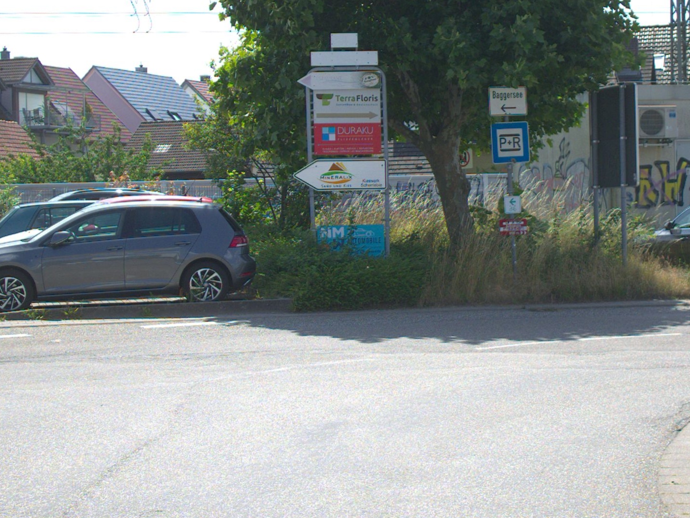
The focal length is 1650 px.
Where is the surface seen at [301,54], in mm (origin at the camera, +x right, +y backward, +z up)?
(-682, -25636, 3142)

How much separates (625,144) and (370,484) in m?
16.4

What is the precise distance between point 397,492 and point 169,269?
13553 mm

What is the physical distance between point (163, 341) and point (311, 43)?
6.68 m

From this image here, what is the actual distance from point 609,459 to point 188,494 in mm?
2904

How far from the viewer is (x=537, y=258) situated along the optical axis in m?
25.0

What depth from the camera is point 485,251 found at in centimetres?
2357

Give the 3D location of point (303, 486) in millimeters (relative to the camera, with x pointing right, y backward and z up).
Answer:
(-233, -9305, -1270)

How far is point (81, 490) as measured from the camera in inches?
361

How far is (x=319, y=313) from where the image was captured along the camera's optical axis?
22393 millimetres

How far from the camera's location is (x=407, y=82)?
1058 inches

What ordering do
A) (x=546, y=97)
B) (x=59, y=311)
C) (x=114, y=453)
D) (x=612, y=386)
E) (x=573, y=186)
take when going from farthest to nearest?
1. (x=573, y=186)
2. (x=546, y=97)
3. (x=59, y=311)
4. (x=612, y=386)
5. (x=114, y=453)

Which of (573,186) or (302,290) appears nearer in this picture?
(302,290)

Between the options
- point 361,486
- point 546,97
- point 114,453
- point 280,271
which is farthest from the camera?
point 546,97

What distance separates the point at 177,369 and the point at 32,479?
681 centimetres

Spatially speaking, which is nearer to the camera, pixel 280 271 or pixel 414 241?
pixel 280 271

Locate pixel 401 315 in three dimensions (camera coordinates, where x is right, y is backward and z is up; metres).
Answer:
(0.75, -22.16, -0.76)

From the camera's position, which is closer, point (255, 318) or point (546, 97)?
point (255, 318)

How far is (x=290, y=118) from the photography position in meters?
25.6

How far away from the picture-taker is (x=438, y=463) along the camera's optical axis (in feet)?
33.3

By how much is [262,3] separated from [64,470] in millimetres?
15303

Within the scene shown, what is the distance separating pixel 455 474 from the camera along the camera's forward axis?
9.73 m

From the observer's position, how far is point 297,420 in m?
12.0
